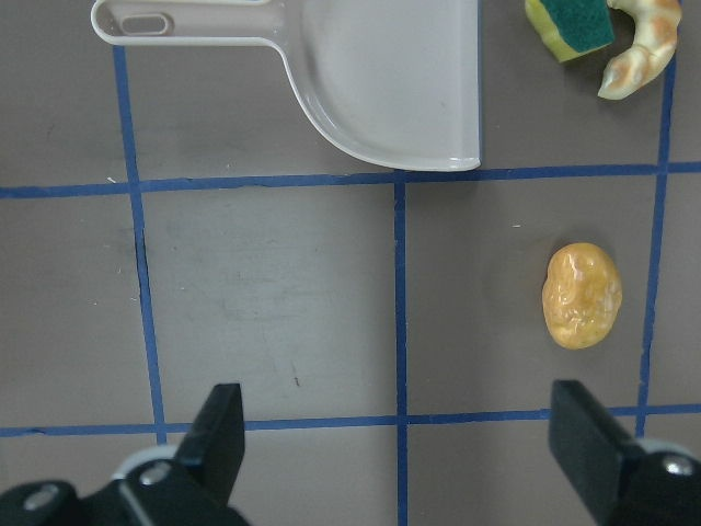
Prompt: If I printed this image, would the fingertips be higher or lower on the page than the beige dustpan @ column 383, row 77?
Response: lower

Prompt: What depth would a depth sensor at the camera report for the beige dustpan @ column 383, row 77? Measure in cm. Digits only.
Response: 44.4

